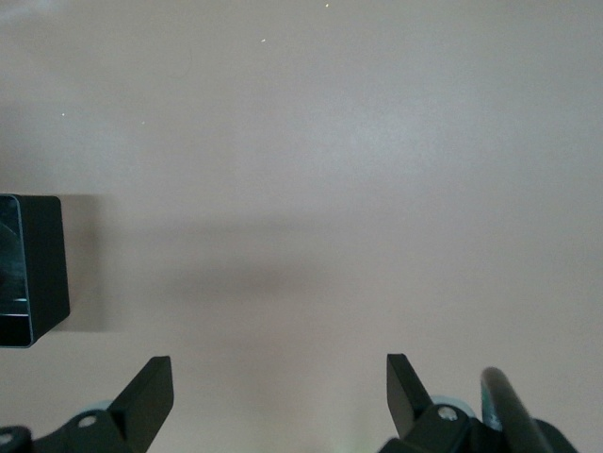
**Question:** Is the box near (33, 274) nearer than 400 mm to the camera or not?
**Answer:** no

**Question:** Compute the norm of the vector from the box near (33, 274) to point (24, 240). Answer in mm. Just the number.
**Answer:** 57

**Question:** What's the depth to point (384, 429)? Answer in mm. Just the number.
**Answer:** 679

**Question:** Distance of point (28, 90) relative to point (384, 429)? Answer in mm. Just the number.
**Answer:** 870

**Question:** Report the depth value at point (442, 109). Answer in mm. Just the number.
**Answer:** 588

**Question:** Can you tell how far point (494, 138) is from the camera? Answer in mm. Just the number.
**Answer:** 592

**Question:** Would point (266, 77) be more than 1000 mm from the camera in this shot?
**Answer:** no

